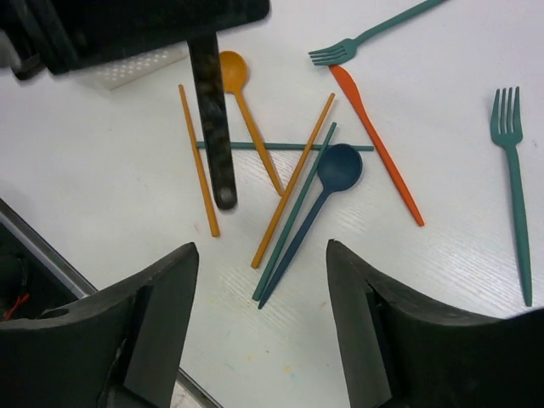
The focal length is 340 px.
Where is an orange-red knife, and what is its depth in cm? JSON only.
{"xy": [342, 76], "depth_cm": 33.6}
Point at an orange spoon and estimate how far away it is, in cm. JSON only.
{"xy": [233, 64], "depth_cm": 36.4}
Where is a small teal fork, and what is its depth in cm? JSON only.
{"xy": [507, 133], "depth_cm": 28.3}
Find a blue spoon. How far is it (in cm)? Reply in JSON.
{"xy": [341, 165], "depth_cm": 31.2}
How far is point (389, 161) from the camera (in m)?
0.307
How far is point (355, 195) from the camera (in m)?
0.313
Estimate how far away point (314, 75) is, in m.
0.346
